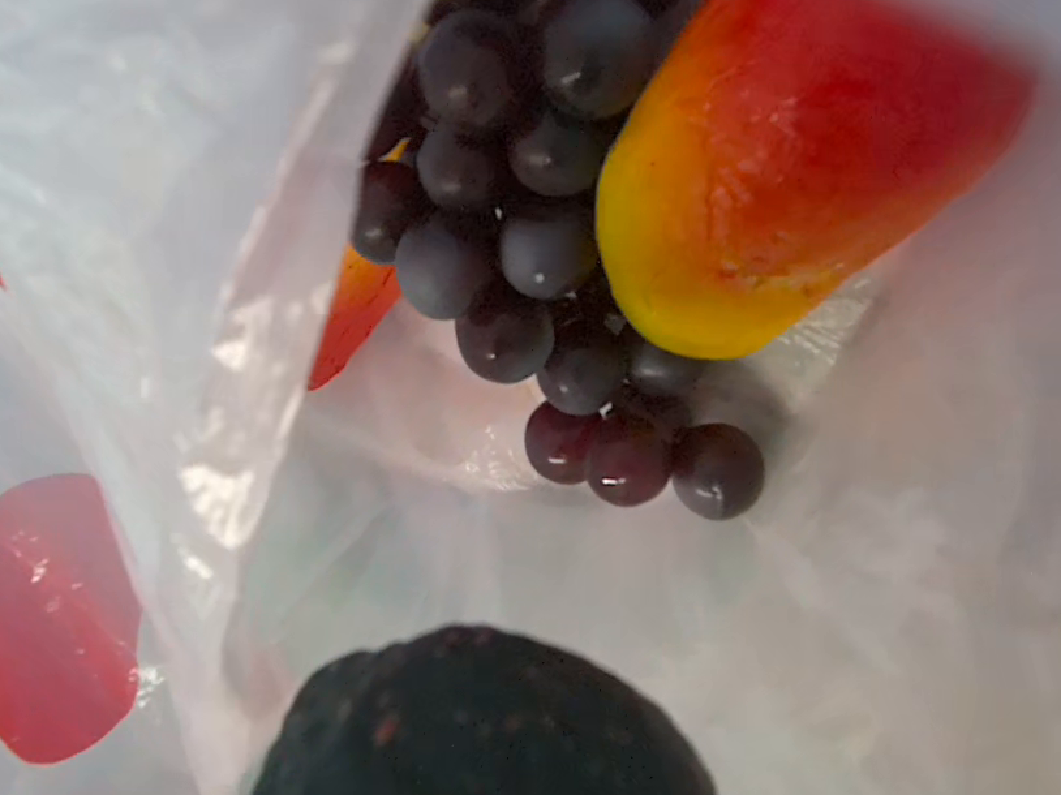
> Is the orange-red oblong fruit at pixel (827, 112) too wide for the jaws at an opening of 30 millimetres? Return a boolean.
True
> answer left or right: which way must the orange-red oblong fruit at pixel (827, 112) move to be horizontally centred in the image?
Left
